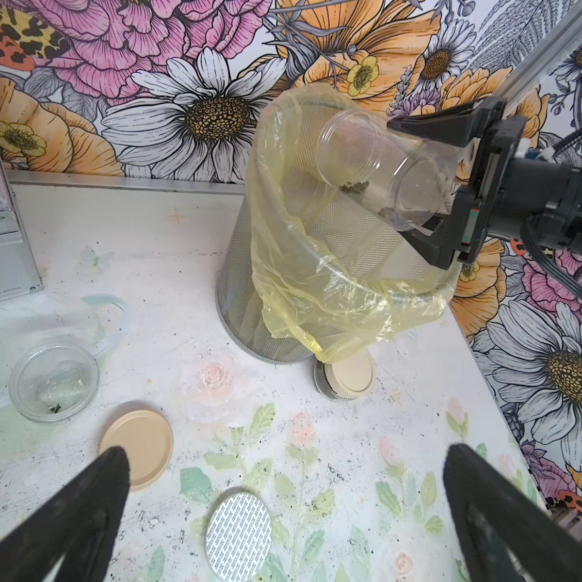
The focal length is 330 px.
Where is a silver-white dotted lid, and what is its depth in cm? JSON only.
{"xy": [238, 538], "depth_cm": 38.6}
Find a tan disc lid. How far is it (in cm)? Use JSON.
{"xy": [141, 431], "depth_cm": 39.4}
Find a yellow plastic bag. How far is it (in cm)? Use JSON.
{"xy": [345, 283], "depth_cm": 26.1}
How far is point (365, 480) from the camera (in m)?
0.49
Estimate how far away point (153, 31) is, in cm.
41.1
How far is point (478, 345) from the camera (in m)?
0.79
